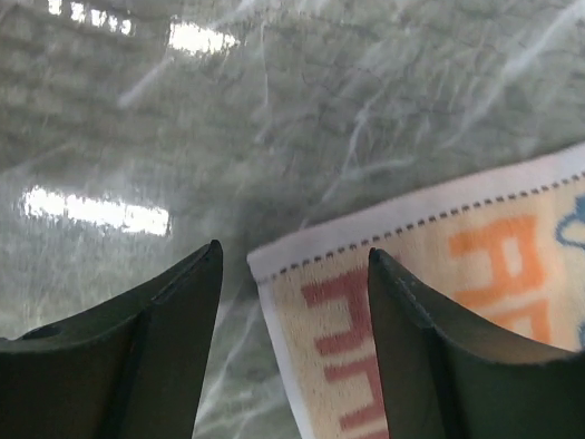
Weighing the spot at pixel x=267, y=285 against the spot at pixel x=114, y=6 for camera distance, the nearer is the spot at pixel x=114, y=6.
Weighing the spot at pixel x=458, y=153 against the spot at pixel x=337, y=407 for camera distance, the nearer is the spot at pixel x=458, y=153.
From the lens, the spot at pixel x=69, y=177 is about 6 in away.
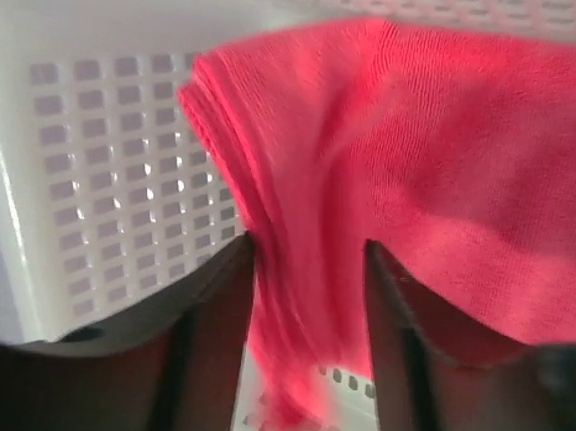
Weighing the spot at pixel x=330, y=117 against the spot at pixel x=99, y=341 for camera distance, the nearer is the spot at pixel x=99, y=341.
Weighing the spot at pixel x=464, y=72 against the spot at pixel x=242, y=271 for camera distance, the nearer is the spot at pixel x=242, y=271.
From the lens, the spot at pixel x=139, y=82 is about 7 in away.
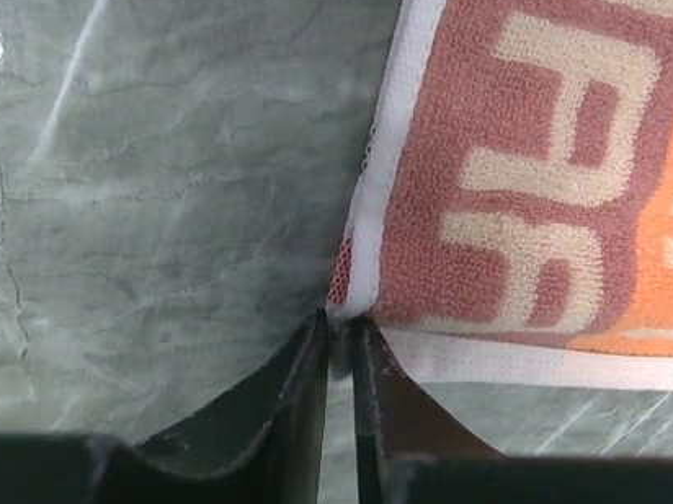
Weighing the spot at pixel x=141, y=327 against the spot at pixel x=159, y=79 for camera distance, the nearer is the spot at pixel x=159, y=79.
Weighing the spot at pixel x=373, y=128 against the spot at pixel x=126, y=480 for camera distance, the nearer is the spot at pixel x=126, y=480.
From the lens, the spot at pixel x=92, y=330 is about 5 in away.
